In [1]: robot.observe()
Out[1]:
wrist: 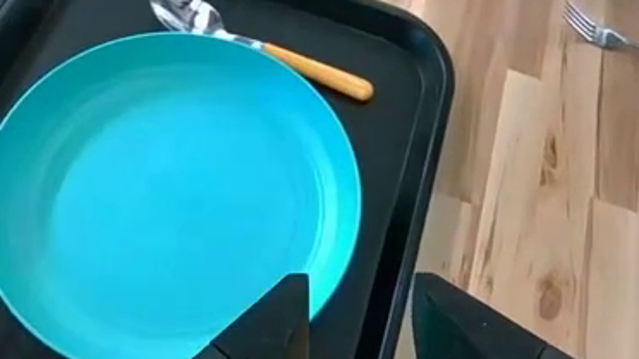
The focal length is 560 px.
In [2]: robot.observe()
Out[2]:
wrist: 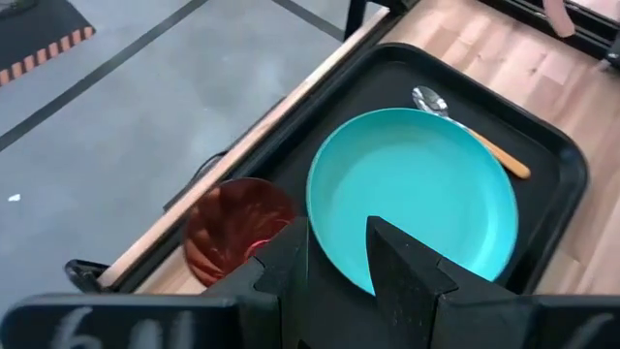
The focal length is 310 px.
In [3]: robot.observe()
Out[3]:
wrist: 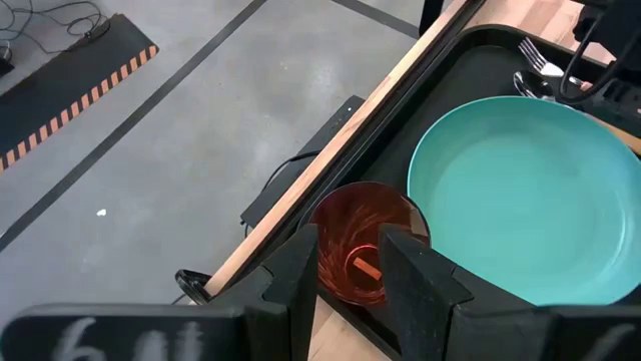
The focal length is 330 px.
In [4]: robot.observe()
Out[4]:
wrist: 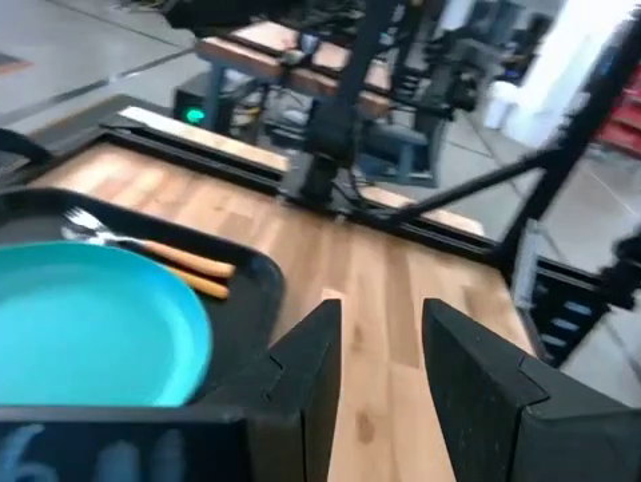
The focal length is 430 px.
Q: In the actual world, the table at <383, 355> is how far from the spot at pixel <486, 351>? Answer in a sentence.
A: In the real scene, the table at <383, 355> and the spot at pixel <486, 351> are separated by 0.45 m, point to point.
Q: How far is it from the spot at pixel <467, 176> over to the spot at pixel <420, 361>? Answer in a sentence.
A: The distance from the spot at pixel <467, 176> to the spot at pixel <420, 361> is 3.82 m.
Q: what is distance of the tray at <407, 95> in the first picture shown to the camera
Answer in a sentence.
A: The camera depth at the tray at <407, 95> in the first picture shown is 0.48 m.
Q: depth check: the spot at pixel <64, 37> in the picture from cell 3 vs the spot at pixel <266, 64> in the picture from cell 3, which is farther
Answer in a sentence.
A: As for the spot at pixel <64, 37> in the picture from cell 3 and the spot at pixel <266, 64> in the picture from cell 3, the farther away is the spot at pixel <64, 37> in the picture from cell 3.
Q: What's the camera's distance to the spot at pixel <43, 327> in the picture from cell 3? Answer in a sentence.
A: Seen from the camera, the spot at pixel <43, 327> in the picture from cell 3 lies at a depth of 0.04 m.
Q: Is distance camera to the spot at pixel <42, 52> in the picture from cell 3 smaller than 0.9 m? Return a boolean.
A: False
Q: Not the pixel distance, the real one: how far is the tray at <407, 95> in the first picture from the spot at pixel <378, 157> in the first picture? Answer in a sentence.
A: Measured point to point, the tray at <407, 95> in the first picture and the spot at pixel <378, 157> in the first picture are 0.07 m apart.
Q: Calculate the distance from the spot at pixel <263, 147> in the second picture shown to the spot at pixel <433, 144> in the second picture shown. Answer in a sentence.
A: The distance from the spot at pixel <263, 147> in the second picture shown to the spot at pixel <433, 144> in the second picture shown is 0.24 m.
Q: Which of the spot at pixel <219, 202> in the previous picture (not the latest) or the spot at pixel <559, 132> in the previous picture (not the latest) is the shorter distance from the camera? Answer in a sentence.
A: Of the two, the spot at pixel <219, 202> in the previous picture (not the latest) and the spot at pixel <559, 132> in the previous picture (not the latest), the one nearest the camera is the spot at pixel <559, 132> in the previous picture (not the latest).
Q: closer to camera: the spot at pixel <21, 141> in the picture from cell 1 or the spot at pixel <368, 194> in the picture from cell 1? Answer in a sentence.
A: Of the spot at pixel <368, 194> in the picture from cell 1 and the spot at pixel <21, 141> in the picture from cell 1, the one nearer the lens is the spot at pixel <21, 141> in the picture from cell 1.
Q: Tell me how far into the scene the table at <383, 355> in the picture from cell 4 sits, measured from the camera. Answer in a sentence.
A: From where the picture was taken, the table at <383, 355> in the picture from cell 4 is about 0.51 m away.
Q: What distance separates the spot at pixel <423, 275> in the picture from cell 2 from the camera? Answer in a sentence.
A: The picture puts the spot at pixel <423, 275> in the picture from cell 2 at a depth of 0.07 m.
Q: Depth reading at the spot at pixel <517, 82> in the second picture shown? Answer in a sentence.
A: The spot at pixel <517, 82> in the second picture shown is at a depth of 0.50 m.
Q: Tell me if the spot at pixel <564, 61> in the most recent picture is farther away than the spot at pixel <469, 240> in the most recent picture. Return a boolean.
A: True
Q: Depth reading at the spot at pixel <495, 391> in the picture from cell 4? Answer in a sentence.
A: The camera is separated from the spot at pixel <495, 391> in the picture from cell 4 by 0.06 m.
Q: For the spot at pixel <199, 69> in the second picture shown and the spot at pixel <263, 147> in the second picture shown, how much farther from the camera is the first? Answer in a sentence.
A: The offset in depth of the spot at pixel <199, 69> in the second picture shown relative to the spot at pixel <263, 147> in the second picture shown is 1.18 m.
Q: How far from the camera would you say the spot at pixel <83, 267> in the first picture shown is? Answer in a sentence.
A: The distance between the lens and the spot at pixel <83, 267> in the first picture shown is 0.37 m.
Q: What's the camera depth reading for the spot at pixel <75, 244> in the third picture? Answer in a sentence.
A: As far as I can tell, the spot at pixel <75, 244> in the third picture is 1.42 m from the camera.
